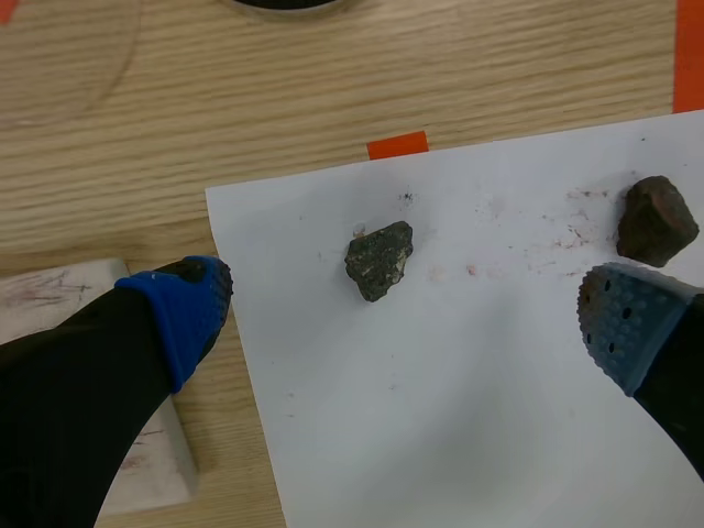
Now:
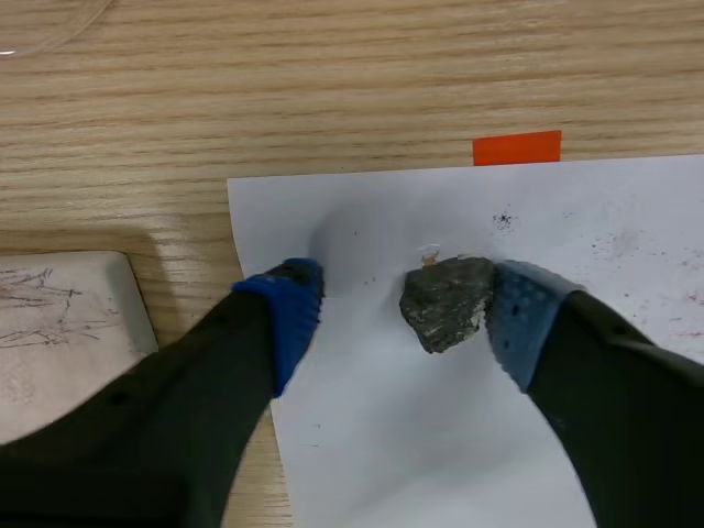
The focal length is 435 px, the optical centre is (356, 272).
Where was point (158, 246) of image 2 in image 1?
[150, 251]
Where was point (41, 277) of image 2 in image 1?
[60, 278]
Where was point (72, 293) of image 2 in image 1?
[83, 288]
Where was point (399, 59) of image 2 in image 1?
[307, 96]
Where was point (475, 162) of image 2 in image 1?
[371, 157]
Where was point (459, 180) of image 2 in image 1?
[362, 173]
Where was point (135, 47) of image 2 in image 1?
[131, 108]
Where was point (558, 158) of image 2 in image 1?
[427, 149]
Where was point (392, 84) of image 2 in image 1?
[305, 113]
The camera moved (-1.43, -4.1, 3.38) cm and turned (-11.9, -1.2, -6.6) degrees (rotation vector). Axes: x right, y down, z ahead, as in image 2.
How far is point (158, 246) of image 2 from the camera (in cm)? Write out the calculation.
Match in image 1: (150, 251)
Lens distortion: small
With the camera's turn undone = (150, 251) rotated by (11.9, 1.2, 6.6) degrees = (163, 135)
Shift in y = 135 - 246 = -111 px
Pixels from centre = 135 - 272 = -137 px
Depth = (focal length * move down - pixels from centre * move ahead) / shift = (435 * (-4.1) - (-137) * 3.38) / (-111) = (-1783.5 - (-463.06)) / (-111) = -1320.44 / (-111) = 11.9 cm
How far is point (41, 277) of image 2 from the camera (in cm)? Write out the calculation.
Match in image 1: (60, 278)
Lens distortion: small
With the camera's turn undone = (60, 278) rotated by (11.9, 1.2, 6.6) degrees = (72, 153)
Shift in y = 153 - 277 = -124 px
Pixels from centre = 153 - 272 = -119 px
Depth = (focal length * move down - pixels from centre * move ahead) / shift = (435 * (-4.1) - (-119) * 3.38) / (-124) = (-1783.5 - (-402.22)) / (-124) = -1381.28 / (-124) = 11.1 cm
